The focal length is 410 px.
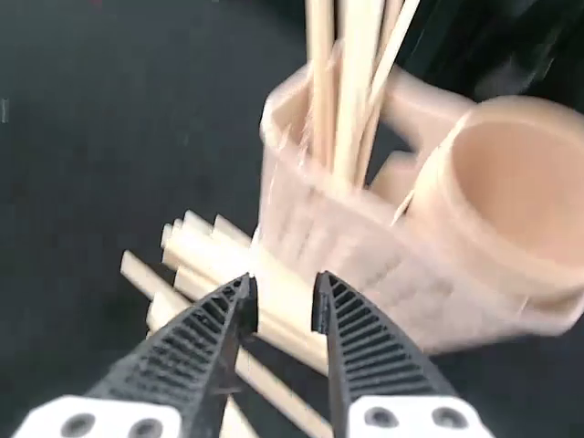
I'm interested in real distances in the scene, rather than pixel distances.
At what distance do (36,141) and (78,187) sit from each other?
5.4 centimetres

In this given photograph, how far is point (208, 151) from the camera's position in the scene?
0.330 metres

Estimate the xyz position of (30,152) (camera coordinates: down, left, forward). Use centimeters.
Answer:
(-4.6, 19.5, 31.7)

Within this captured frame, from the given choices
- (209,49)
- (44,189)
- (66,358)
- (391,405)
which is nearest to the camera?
(391,405)

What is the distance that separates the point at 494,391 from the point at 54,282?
309 mm

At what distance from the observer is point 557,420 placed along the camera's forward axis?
0.928ft

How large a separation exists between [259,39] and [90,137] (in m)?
0.169

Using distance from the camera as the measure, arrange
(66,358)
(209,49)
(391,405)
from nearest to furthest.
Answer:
1. (391,405)
2. (66,358)
3. (209,49)

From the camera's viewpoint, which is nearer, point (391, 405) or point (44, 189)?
point (391, 405)

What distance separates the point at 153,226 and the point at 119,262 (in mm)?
34

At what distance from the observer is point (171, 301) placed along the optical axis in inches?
11.21

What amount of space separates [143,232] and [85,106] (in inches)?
4.77

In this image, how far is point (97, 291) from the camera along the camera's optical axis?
0.283 m

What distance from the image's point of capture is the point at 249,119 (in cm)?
34.5

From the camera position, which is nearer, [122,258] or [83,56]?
[122,258]

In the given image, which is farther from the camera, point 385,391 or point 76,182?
point 76,182

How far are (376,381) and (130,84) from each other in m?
0.333

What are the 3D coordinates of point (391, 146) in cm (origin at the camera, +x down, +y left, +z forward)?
(-5.6, -8.8, 34.8)

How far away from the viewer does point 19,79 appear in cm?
34.0

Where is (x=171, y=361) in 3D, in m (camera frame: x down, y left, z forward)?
(0.032, 0.025, 0.089)

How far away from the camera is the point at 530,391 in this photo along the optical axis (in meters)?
0.288

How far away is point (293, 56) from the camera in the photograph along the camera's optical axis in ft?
1.219

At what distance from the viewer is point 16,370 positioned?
0.854 feet
